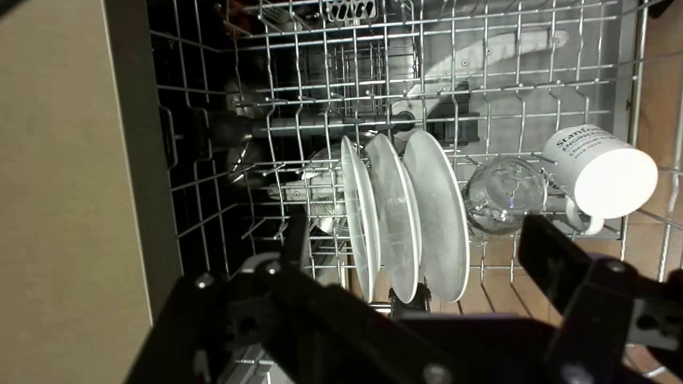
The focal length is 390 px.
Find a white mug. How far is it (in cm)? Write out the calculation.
Pixel: (603, 172)
Edges: (573, 127), (625, 214)
Apparent size = sqrt((625 - 573)^2 + (214 - 127)^2) = 101 px
True size: about 11.4 cm
Depth = focal length * true size / apparent size = 390 * 11.4 / 101 = 44.0 cm
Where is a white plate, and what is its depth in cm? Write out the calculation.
Pixel: (444, 264)
Edges: (426, 131), (452, 300)
Apparent size = sqrt((452 - 426)^2 + (300 - 131)^2) = 171 px
True size: about 17.2 cm
Depth = focal length * true size / apparent size = 390 * 17.2 / 171 = 39.2 cm
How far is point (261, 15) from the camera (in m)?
0.539
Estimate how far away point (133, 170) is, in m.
0.262
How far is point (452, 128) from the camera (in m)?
0.515
